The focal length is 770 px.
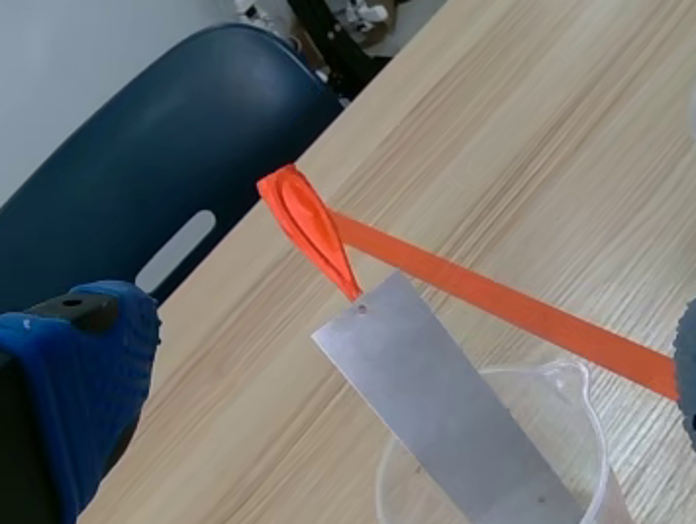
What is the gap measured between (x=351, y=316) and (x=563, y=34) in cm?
39.0

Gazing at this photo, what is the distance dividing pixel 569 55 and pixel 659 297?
0.243 metres

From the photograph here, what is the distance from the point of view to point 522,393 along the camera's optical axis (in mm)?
316

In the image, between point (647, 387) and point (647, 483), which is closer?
point (647, 483)

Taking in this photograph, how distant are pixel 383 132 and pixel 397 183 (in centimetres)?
7.2

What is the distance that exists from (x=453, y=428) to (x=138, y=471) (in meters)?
0.278

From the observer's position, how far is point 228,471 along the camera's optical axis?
0.474m

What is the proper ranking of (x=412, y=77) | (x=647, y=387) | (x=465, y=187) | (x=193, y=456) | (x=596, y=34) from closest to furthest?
(x=647, y=387)
(x=193, y=456)
(x=465, y=187)
(x=596, y=34)
(x=412, y=77)

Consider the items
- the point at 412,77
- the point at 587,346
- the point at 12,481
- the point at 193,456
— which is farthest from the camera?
the point at 412,77

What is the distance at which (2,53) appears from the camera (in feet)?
4.242

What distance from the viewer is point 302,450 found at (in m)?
0.456

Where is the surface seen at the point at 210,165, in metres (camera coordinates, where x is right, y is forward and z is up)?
(-0.137, 0.782, 0.095)

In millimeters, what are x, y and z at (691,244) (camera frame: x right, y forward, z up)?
(186, 419, 9)

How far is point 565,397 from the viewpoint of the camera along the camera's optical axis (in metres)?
0.302

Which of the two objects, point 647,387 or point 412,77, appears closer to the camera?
point 647,387

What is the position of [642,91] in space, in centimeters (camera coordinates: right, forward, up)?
(19.4, 51.8, 11.2)

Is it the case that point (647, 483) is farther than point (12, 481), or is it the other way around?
point (647, 483)

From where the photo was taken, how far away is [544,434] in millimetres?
326

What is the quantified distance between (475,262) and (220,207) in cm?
37.8

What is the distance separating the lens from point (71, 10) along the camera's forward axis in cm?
146.6

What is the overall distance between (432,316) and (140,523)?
28.1cm

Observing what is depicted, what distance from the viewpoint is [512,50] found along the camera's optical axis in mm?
621

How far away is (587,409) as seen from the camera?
0.285 meters
